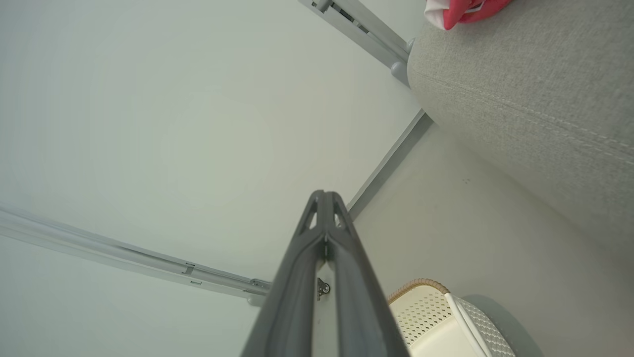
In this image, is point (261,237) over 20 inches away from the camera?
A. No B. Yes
B

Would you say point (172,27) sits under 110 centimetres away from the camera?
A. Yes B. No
A

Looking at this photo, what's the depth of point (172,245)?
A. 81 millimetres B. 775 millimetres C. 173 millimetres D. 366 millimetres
B

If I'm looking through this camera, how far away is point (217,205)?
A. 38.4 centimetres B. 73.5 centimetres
B

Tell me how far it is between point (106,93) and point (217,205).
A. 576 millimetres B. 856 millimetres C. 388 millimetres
C

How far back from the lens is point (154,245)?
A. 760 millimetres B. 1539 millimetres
A

